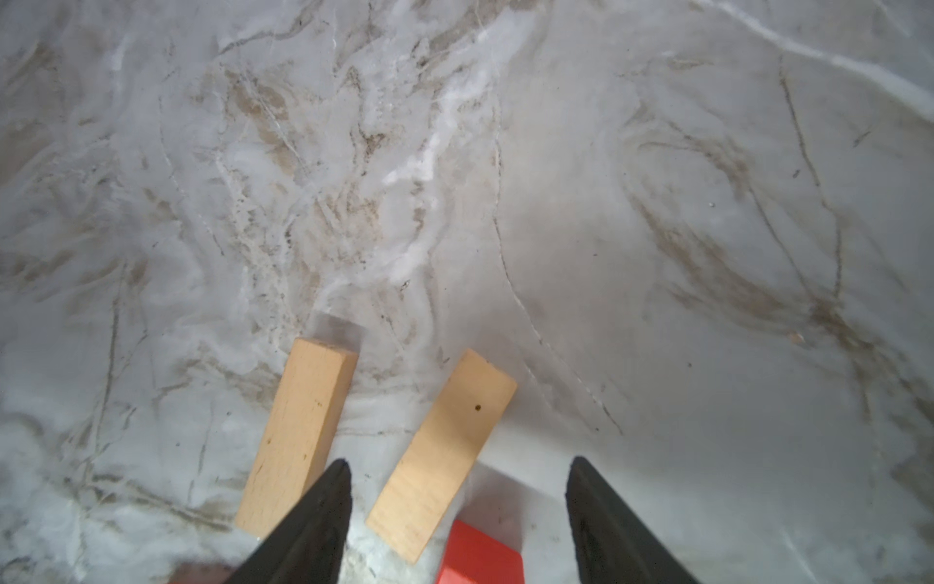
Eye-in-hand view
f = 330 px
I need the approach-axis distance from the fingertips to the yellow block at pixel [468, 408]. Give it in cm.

3.4 cm along the approach axis.

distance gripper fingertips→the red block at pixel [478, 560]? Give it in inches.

About 1.9 in straight-line.

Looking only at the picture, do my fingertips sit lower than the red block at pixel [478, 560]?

No.

